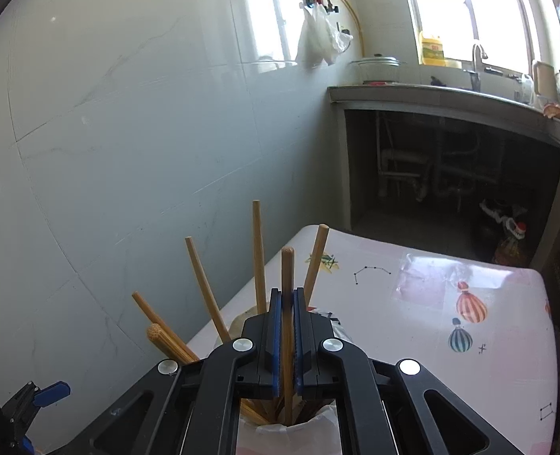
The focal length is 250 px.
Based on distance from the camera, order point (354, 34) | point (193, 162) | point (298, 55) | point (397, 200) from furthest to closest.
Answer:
point (397, 200) > point (354, 34) > point (298, 55) > point (193, 162)

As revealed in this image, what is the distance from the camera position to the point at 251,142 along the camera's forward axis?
69.0 cm

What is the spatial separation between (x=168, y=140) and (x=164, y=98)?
103mm

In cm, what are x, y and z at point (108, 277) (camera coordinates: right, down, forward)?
(-37.9, 10.5, 43.4)

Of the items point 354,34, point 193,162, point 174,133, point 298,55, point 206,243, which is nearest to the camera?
point 174,133

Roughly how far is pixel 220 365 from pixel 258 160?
27.95 inches

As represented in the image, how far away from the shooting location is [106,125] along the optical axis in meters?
0.368

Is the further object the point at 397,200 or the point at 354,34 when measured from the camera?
the point at 397,200

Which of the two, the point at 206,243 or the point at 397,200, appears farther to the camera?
the point at 397,200

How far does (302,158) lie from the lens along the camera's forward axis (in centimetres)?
90.3

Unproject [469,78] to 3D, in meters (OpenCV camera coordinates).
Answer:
(0.977, -0.808, 0.806)

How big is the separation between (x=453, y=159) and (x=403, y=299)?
3.460ft

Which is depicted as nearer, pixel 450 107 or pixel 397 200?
pixel 450 107

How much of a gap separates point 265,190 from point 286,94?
0.347 metres

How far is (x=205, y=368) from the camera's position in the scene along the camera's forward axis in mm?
65

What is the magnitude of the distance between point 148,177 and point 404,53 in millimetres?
1443

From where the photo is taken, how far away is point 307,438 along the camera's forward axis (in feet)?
0.352

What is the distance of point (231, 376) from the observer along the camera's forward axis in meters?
0.062

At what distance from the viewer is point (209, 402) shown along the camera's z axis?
0.051 metres

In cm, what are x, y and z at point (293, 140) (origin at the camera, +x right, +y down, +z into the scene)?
(4.6, -31.0, 83.8)

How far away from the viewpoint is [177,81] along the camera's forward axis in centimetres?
45.9

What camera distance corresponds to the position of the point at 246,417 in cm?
11.8

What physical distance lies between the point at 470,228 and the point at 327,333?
1361 mm
